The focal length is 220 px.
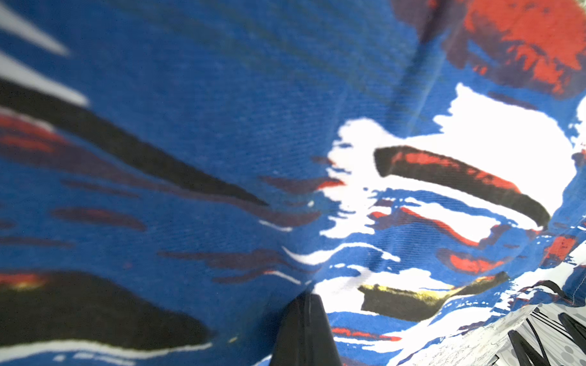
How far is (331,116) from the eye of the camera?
2.38 inches

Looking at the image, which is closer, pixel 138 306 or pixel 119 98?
pixel 119 98

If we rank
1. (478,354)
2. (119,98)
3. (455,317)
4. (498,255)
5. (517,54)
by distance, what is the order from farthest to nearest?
(478,354), (455,317), (498,255), (517,54), (119,98)

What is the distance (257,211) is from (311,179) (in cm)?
1.9

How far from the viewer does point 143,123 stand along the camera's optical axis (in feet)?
0.166

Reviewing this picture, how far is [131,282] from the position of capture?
6.5cm

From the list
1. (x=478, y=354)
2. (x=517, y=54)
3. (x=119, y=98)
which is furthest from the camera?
(x=478, y=354)

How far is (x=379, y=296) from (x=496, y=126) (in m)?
0.091

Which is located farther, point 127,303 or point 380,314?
point 380,314

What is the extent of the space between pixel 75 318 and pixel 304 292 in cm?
7.2

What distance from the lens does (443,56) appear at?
0.197ft

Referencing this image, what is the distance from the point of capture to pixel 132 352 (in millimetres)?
75

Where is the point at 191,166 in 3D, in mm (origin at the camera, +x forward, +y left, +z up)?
(58, 26, 4)

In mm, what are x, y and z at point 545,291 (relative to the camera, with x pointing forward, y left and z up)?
(278, -338, -136)

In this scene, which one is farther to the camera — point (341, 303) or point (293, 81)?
point (341, 303)

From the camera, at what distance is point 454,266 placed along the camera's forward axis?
12.8 cm

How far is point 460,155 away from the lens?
0.084 metres

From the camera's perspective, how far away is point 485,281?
6.45 inches

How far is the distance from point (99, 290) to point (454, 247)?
0.152 metres

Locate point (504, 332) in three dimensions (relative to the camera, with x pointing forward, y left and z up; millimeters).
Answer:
(323, -327, -217)

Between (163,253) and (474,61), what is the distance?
109mm

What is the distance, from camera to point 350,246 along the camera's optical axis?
90mm
